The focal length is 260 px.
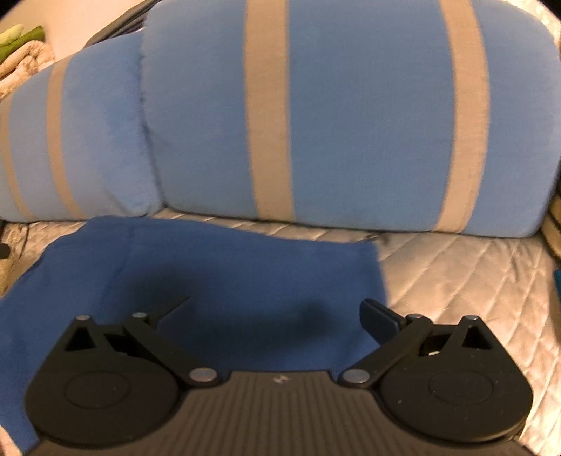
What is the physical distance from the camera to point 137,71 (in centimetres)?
27.7

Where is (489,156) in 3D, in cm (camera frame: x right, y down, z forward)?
(23.6, -9.0, 20.9)

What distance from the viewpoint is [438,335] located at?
0.075 meters

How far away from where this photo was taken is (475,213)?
252 mm

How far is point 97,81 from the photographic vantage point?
272 millimetres

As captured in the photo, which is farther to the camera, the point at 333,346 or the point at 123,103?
the point at 123,103

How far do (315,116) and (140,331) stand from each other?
242 millimetres

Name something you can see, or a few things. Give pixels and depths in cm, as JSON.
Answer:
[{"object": "garment", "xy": [210, 274], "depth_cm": 23.7}]

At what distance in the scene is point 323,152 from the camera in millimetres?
261

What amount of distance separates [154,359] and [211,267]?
18.0cm

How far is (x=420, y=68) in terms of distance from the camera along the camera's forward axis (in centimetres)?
19.0

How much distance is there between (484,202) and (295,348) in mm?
273

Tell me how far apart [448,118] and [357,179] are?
125 millimetres

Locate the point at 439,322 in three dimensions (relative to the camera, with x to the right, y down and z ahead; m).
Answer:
(0.159, 0.085, 0.212)

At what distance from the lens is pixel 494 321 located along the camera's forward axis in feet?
0.640

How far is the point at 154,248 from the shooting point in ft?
0.850

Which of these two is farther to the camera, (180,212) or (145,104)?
(180,212)

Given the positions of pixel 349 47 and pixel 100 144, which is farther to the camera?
pixel 100 144
